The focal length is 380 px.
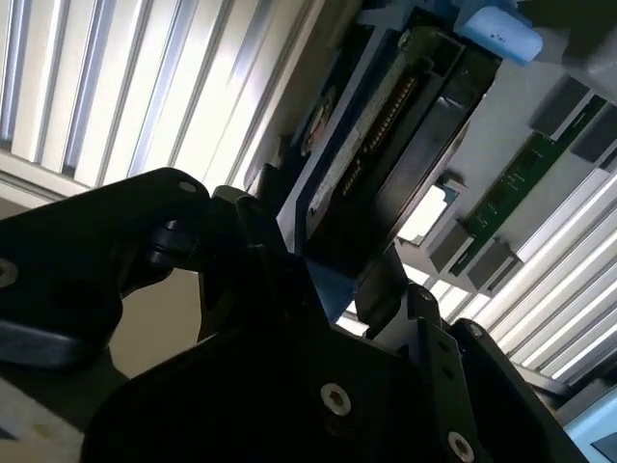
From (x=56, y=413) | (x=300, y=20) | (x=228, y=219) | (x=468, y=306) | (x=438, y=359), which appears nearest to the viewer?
(x=56, y=413)

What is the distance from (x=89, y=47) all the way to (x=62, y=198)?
10.8 centimetres

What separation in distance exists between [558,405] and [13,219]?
1.583 feet

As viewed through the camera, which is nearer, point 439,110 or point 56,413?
point 56,413

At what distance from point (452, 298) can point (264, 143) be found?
202mm

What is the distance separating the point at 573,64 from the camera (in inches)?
4.08

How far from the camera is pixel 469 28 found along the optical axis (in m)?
0.07

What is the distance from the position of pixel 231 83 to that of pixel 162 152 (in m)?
0.07

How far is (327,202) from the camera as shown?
0.10 meters

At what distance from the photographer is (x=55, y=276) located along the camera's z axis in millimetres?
62

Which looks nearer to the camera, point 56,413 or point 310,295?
point 56,413

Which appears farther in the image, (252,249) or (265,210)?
(265,210)

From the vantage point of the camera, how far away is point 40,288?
0.06 metres

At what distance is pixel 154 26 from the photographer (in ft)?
0.70

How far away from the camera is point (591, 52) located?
9.9cm

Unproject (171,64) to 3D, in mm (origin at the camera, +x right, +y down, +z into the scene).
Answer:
(-82, -102, 225)

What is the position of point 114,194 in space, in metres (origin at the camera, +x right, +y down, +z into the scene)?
(-0.044, -0.009, 0.086)

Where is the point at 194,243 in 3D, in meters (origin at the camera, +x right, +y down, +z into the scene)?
(-0.029, 0.002, 0.095)

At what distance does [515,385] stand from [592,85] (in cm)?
8.8

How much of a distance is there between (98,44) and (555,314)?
401mm

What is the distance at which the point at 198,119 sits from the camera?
0.792 feet

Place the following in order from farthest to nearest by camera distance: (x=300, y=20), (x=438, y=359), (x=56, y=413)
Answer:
1. (x=300, y=20)
2. (x=438, y=359)
3. (x=56, y=413)

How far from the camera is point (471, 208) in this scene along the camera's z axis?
0.875ft
